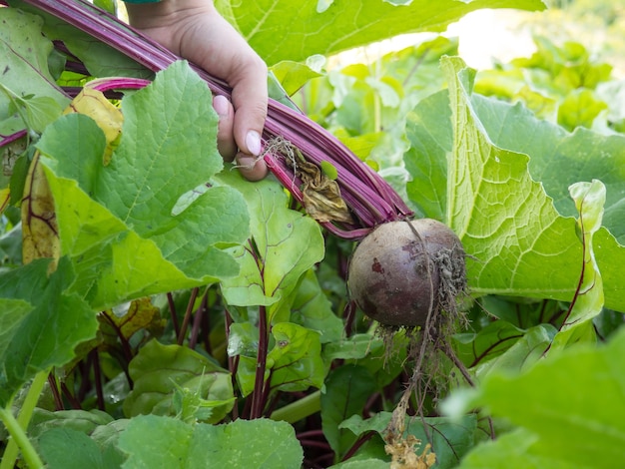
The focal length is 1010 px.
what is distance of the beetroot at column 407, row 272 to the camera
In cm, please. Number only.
74.9
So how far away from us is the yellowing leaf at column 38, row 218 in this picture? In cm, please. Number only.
62.8
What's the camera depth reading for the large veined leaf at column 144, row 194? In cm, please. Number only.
62.5
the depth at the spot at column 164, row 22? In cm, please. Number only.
83.0
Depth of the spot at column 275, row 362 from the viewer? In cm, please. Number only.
74.8
